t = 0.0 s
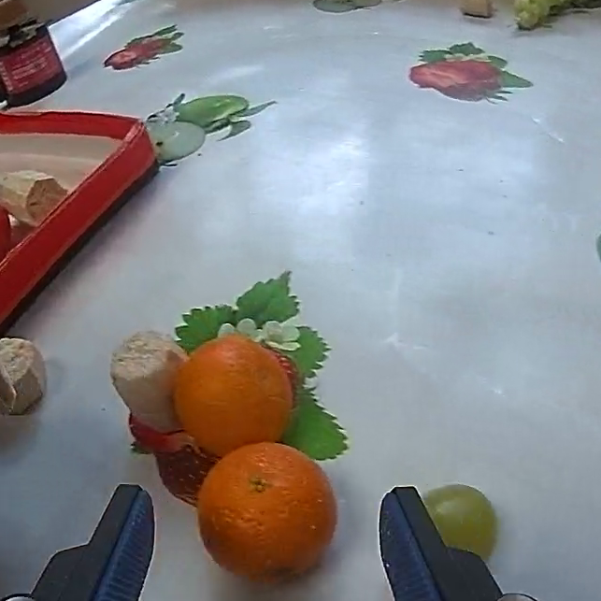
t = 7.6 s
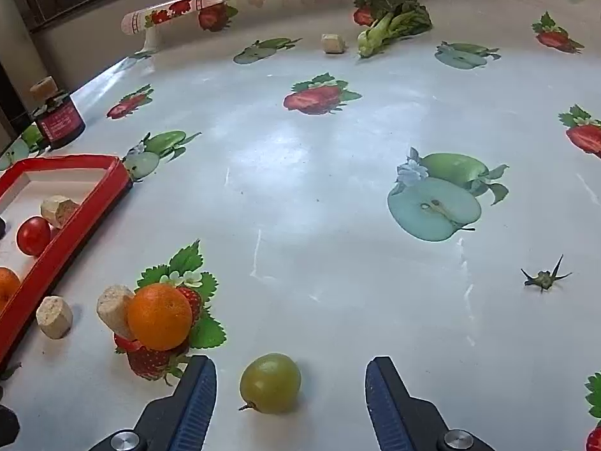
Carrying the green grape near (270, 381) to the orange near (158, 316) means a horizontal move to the left in the frame.
